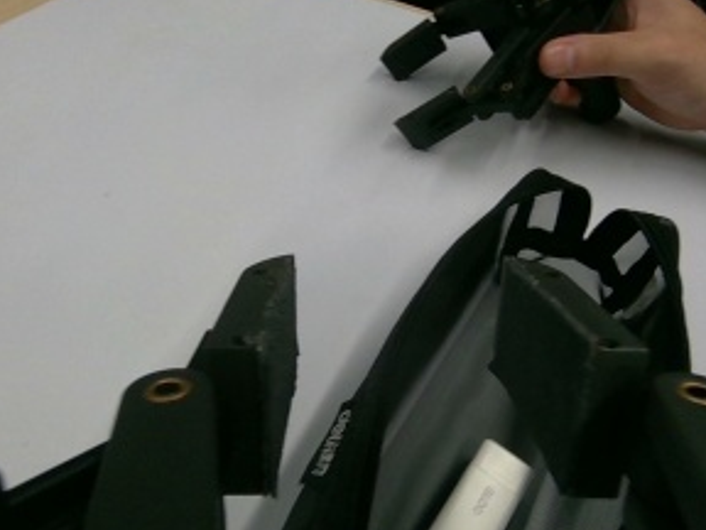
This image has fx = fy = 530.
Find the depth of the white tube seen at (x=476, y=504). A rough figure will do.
It's about 18 cm away.
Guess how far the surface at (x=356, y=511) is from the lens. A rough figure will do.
Estimated at 13 cm.
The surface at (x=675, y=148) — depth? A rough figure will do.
Somewhere near 35 cm.
